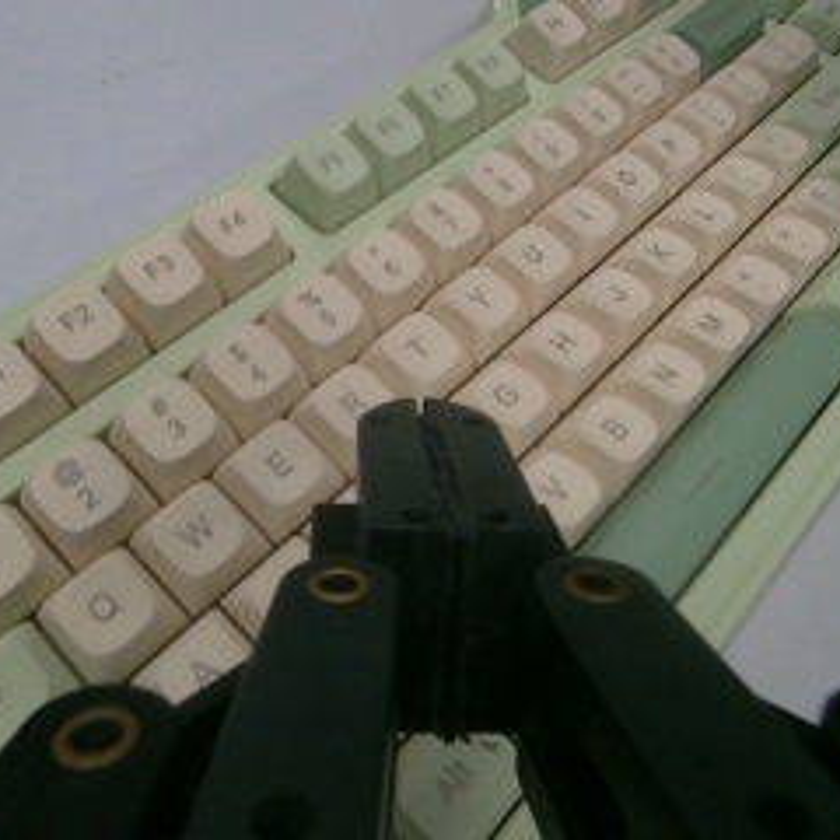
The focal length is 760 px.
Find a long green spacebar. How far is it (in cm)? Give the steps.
Pixel: (666, 523)
Edge pixels: (692, 422), (765, 482)
Apparent size = sqrt((765 - 692)^2 + (482 - 422)^2) = 94 px
True size ≈ 1.7 cm
Depth = focal length * true size / apparent size = 760 * 1.7 / 94 = 13.7 cm
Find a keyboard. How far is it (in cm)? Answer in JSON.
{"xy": [635, 236], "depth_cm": 18.0}
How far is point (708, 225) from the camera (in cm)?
17.7
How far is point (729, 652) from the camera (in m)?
0.15
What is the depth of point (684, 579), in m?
0.14
